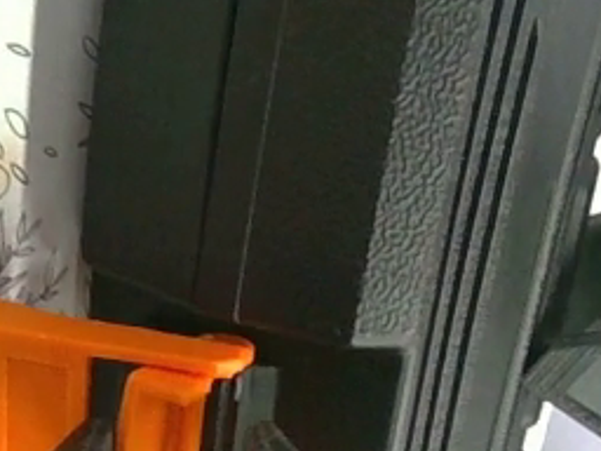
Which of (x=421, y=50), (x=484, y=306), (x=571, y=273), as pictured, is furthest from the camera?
(x=571, y=273)

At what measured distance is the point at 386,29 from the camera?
13.4cm

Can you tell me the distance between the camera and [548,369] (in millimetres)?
233

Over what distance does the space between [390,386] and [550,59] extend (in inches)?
2.76

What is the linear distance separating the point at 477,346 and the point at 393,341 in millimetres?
43

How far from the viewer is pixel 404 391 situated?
5.97 inches

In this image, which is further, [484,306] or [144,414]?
[484,306]

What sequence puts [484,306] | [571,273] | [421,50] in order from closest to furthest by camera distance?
[421,50] → [484,306] → [571,273]

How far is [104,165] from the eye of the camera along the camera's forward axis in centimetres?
16.1

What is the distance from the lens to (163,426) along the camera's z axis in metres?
0.138

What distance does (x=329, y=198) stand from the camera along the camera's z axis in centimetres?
13.9

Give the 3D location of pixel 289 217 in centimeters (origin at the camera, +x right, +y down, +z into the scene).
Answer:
(-0.2, -0.1, 14.1)

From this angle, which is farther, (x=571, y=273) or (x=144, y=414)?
(x=571, y=273)

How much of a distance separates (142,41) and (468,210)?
0.202 ft

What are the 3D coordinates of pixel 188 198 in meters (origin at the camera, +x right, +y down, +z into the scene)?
(-0.018, -0.004, 0.149)

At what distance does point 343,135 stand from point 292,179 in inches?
0.40

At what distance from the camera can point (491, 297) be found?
183mm

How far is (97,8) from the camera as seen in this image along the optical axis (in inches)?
6.48

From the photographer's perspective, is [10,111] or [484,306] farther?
[484,306]

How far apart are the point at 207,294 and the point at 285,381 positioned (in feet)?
0.067

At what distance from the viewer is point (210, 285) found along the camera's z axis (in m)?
0.146

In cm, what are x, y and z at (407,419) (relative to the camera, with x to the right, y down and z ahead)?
(1.8, 3.4, 15.8)

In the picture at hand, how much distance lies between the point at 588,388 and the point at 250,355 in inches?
4.92
